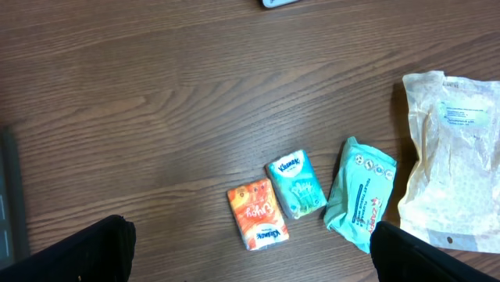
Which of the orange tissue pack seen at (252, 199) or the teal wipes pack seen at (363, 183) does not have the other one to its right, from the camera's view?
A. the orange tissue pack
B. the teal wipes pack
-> B. the teal wipes pack
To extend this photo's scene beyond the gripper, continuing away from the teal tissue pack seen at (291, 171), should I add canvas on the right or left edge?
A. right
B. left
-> B. left
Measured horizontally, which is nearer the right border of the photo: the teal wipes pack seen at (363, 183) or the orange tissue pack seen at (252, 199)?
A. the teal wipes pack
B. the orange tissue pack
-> A. the teal wipes pack
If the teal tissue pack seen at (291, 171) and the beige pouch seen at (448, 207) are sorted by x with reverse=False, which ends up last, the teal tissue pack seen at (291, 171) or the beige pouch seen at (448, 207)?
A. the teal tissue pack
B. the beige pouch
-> B. the beige pouch
